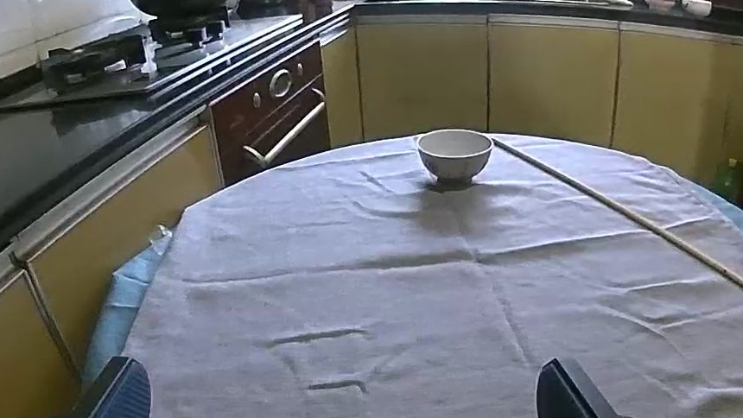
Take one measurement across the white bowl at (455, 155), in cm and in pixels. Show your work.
Physical size ≈ 10.1 cm
Edge pixels: (420, 158), (489, 158)
Apparent size = 489 - 420 = 69 px
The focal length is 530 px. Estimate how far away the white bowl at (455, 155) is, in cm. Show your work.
Depth = focal length × physical size / apparent size = 530 × 10.1 / 69 = 77.6 cm
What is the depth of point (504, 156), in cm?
86.1
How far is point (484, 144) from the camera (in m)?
0.79
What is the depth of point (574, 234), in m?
0.63
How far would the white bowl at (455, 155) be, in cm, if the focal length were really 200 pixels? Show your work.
Depth = focal length × physical size / apparent size = 200 × 10.1 / 69 = 29.3 cm
